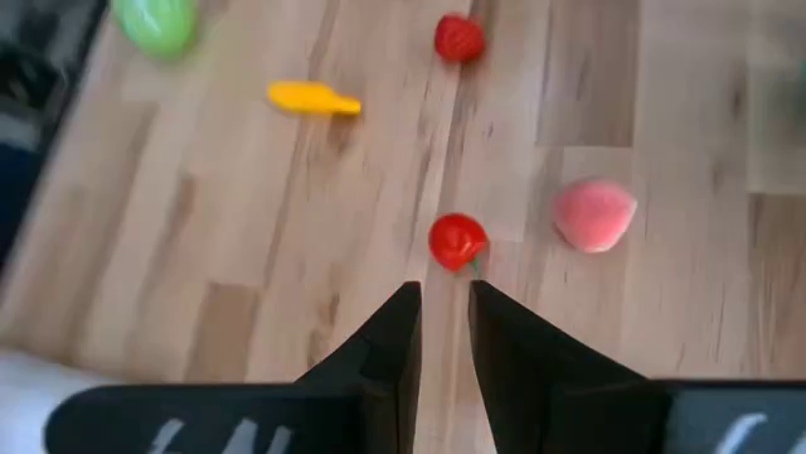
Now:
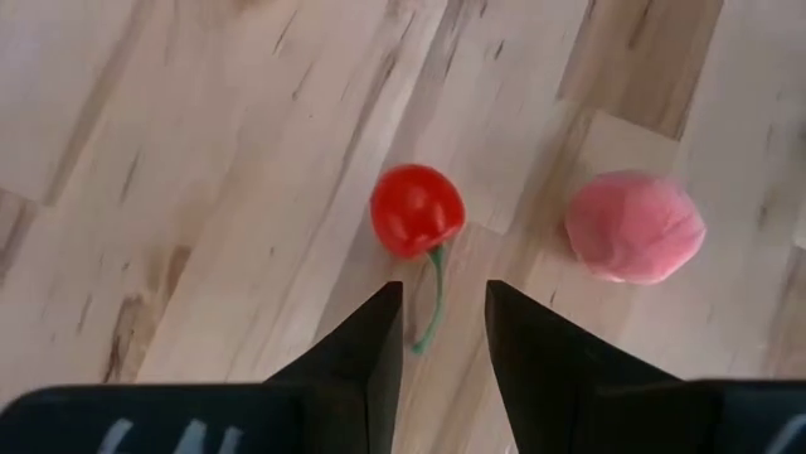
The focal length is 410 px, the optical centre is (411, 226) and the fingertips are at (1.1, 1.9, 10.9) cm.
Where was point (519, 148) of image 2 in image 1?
[517, 185]
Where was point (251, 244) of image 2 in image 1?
[370, 287]
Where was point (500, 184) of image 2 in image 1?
[510, 211]
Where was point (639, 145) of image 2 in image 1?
[601, 159]
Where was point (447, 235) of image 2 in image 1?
[475, 250]
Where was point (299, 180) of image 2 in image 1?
[389, 243]
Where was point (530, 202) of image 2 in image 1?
[533, 217]
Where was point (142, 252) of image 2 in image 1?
[314, 305]
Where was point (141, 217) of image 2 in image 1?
[311, 286]
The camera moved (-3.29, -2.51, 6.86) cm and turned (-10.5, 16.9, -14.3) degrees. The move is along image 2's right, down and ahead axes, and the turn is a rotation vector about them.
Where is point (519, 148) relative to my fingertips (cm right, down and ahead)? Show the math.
Same point in image 1: (517, 185)
Lens distortion: small
Without the rotation = (517, 185) rotated by (10.5, -16.9, 14.3) degrees = (412, 123)
Disparity in x = 412 - 519 = -107 px
Pixels from centre = 412 - 411 = 1 px
Depth = (focal length * move right - pixels from centre * move ahead) / disparity = (410 * (-3.29) - 1 * 6.86) / (-107) = (-1348.9 - 6.86) / (-107) = -1355.76 / (-107) = 12.7 cm
Right of the camera = (x - centre x) * depth / focal length = (519 - 411) * 12.7 / 410 = 3.3 cm
Down from the camera = (y - centre y) * depth / focal length = (148 - 226) * 12.7 / 410 = -2.4 cm
From the fingertips = (right, down, depth) - fingertips = (3.3, -2.4, 12.7) - (1.1, 1.9, 10.9) = (2.2, -4.3, 1.8) cm
Between the fingers? no
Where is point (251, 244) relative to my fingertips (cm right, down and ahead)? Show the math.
Same point in image 1: (370, 287)
Lens distortion: small
Without the rotation = (370, 287) rotated by (10.5, -16.9, 14.3) degrees = (237, 185)
Disparity in y = 185 - 244 = -59 px
Pixels from centre = 185 - 226 = -41 px
Depth = (focal length * move down - pixels from centre * move ahead) / disparity = (410 * (-2.51) - (-41) * 6.86) / (-59) = (-1029.1 - (-281.26)) / (-59) = -747.84 / (-59) = 12.7 cm
Right of the camera = (x - centre x) * depth / focal length = (251 - 411) * 12.7 / 410 = -5.0 cm
Down from the camera = (y - centre y) * depth / focal length = (244 - 226) * 12.7 / 410 = 0.6 cm
From the fingertips = (right, down, depth) - fingertips = (-5.0, 0.6, 12.7) - (1.1, 1.9, 10.9) = (-6.1, -1.3, 1.8) cm
Between the fingers? no
